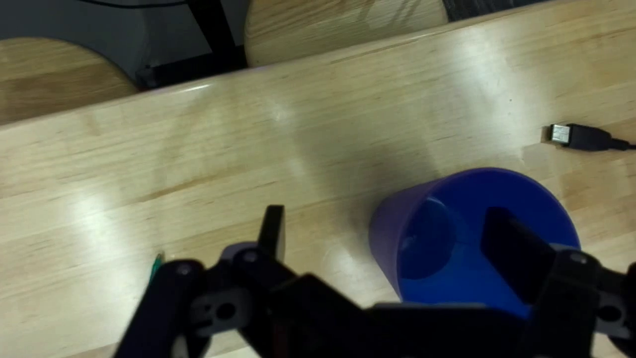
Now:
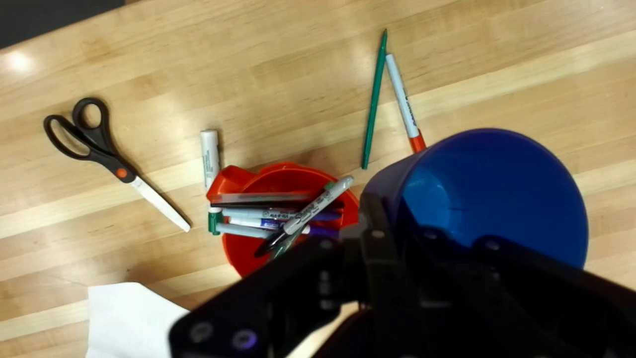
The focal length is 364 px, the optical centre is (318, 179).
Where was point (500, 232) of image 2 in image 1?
moved
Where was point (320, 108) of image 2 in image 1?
out of view
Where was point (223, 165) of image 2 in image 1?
out of view
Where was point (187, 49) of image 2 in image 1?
out of view
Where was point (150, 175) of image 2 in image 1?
out of view
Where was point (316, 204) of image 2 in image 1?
out of view
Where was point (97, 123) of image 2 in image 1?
out of view
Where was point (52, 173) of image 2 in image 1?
out of view
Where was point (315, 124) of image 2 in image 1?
out of view
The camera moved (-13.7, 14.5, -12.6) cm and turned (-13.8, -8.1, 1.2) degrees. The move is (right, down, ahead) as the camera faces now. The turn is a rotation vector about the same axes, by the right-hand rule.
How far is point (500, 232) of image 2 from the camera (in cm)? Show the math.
Match in image 1: it moved, so can't triangulate
Depth ≈ 19.6 cm
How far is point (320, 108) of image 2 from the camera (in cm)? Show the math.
Match in image 1: out of view, so can't triangulate
Depth ≈ 39.7 cm
